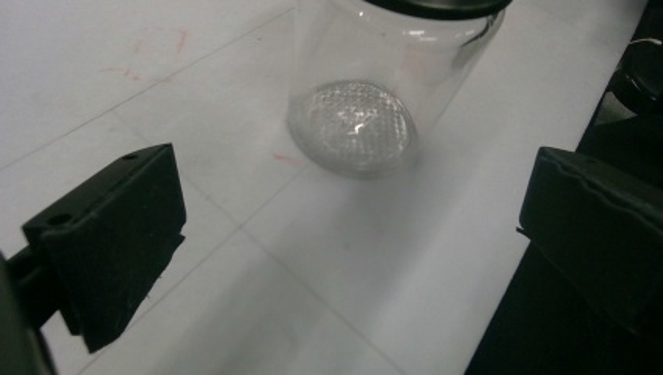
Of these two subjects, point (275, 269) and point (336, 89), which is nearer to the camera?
point (275, 269)

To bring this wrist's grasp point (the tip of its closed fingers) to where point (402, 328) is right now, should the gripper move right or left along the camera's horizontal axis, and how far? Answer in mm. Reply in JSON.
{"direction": "right", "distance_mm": 24}

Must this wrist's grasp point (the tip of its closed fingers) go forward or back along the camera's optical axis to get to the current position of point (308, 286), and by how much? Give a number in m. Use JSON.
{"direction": "forward", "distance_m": 0.032}

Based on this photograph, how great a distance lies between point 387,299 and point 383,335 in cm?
1.4

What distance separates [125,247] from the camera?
66 millimetres

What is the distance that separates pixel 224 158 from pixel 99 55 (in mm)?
98

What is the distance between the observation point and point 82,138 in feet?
0.52

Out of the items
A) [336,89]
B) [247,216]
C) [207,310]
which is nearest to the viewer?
[207,310]

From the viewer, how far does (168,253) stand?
79mm

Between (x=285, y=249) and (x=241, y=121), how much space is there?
74 mm

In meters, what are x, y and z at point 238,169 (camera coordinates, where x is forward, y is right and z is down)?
(0.163, -0.045, -0.009)

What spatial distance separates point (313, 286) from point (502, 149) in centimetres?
13.6

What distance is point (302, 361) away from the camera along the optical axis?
125 millimetres

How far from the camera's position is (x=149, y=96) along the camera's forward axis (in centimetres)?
17.6

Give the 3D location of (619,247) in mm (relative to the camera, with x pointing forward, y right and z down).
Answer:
(64, 55, 11)

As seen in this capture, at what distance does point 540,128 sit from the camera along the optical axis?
0.21 metres

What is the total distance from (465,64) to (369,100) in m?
0.07

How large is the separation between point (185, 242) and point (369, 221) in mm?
81

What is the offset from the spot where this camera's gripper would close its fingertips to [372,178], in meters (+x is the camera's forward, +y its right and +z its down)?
(0.064, 0.016, 0.000)

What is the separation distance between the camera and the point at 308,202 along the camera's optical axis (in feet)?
0.52

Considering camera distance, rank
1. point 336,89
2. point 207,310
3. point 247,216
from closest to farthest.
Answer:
point 207,310 < point 247,216 < point 336,89

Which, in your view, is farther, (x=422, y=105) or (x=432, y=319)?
(x=422, y=105)

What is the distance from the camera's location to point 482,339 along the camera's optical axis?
14.0 cm

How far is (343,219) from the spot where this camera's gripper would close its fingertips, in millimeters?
54

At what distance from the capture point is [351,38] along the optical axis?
224mm

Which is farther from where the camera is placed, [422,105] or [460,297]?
[422,105]

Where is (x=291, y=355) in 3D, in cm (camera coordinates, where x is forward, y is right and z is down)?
(12.6, -1.5, 6.2)
